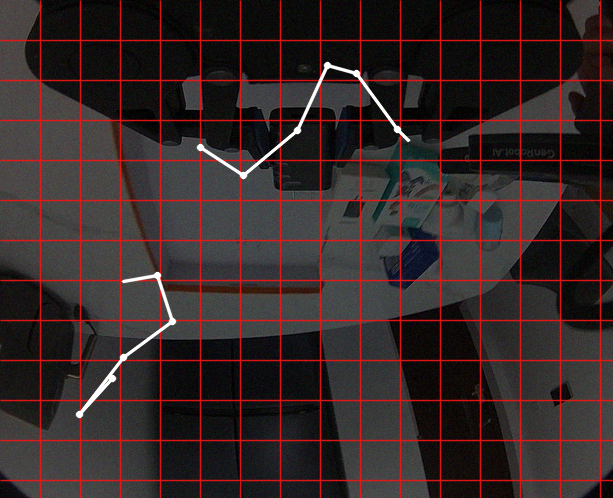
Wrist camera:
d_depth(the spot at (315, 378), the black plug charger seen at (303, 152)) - 108.3 centimeters
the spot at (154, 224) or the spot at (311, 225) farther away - the spot at (311, 225)
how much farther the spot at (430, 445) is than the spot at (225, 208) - 119.6 centimeters
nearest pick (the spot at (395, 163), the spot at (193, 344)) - the spot at (395, 163)
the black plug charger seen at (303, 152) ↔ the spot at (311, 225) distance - 24.0 centimeters
